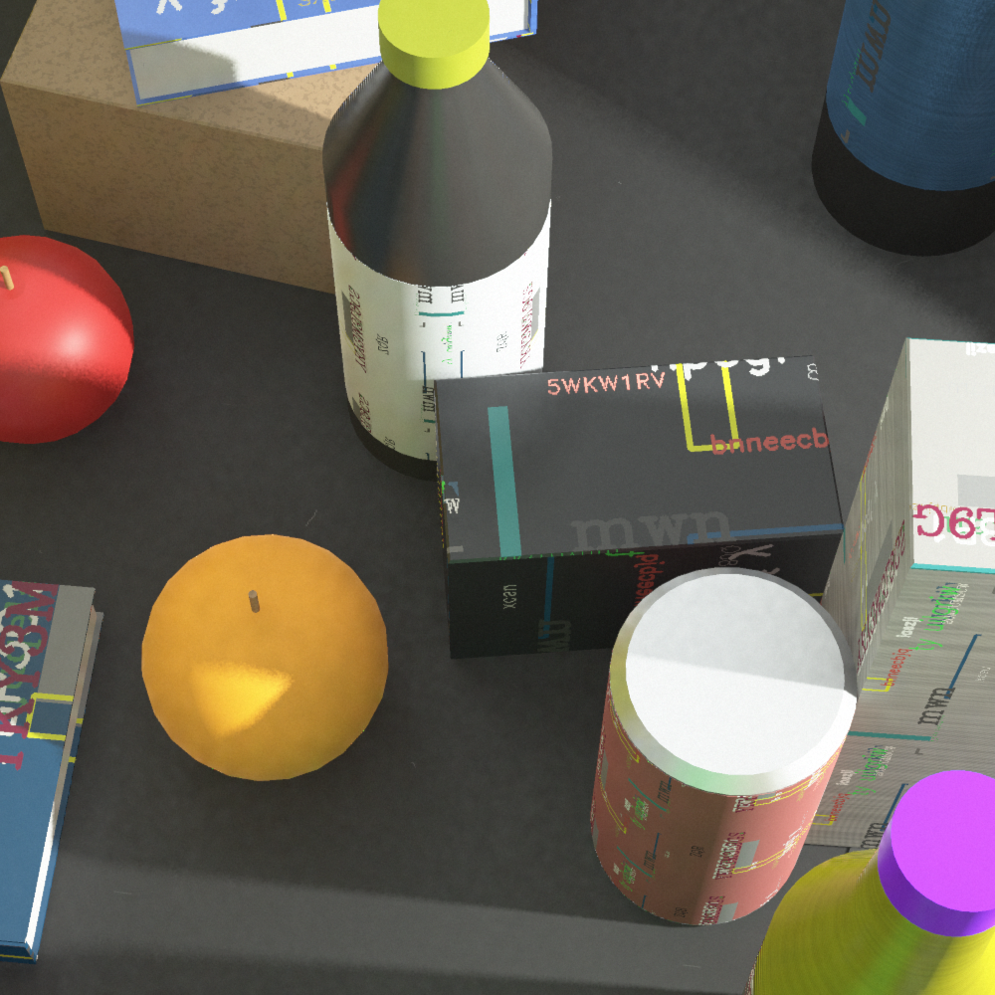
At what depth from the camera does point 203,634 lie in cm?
64.3

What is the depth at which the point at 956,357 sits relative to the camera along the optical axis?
1.761ft

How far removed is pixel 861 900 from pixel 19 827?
0.29 meters

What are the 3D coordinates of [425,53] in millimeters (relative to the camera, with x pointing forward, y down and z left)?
(577, -117, 19)

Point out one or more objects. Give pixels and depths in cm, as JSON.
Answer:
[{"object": "can", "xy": [717, 741], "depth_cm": 57.0}, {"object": "bottle", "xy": [434, 225], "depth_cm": 61.7}]

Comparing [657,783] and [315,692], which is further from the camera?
[315,692]

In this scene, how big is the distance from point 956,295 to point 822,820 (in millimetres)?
218

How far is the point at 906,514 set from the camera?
52.0cm

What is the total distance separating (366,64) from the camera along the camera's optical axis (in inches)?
28.33

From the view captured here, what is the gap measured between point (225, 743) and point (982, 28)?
0.32 meters

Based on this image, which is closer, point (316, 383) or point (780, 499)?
point (780, 499)

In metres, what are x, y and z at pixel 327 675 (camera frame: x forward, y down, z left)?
(0.645, 0.052, 0.050)

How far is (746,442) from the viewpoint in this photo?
0.67m

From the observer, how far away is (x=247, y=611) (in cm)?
64.4

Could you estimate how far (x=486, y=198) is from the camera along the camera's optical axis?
2.021 feet

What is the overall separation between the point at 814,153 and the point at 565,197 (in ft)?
0.30

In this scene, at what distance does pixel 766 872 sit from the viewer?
635 mm

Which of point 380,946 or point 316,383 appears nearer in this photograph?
point 380,946
